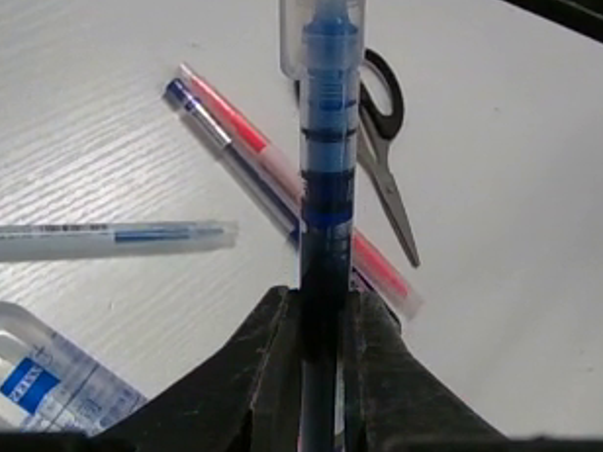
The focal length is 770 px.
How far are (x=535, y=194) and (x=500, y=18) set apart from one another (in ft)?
0.398

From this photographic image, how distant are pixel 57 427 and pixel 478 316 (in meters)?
0.203

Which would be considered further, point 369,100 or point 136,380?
point 369,100

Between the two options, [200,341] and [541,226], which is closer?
[200,341]

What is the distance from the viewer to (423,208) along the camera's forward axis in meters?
0.380

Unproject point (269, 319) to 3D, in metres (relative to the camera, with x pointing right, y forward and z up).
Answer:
(-0.005, 0.124, -0.015)

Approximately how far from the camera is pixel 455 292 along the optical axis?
0.368 metres

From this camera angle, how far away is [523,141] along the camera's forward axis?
43.1 centimetres

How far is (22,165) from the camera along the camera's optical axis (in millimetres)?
301

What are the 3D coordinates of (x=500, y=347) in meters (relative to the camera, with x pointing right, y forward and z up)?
(0.097, 0.366, -0.059)

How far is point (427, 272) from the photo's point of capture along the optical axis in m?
0.365

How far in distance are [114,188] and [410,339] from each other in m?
0.145

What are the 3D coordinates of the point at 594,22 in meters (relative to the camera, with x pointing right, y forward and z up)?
(0.042, 0.108, 0.029)

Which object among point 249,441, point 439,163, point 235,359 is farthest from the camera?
point 439,163

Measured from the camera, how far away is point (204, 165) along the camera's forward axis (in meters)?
0.336

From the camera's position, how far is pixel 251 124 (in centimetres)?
35.5

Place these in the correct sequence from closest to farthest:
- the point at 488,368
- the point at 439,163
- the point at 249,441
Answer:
the point at 249,441
the point at 488,368
the point at 439,163

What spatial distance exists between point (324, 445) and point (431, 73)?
312 mm

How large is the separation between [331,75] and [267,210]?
0.210 m

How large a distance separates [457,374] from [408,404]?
0.273 meters

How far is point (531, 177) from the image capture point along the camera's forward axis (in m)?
0.422

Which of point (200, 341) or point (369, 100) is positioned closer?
point (200, 341)

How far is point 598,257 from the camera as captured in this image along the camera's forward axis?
1.379ft
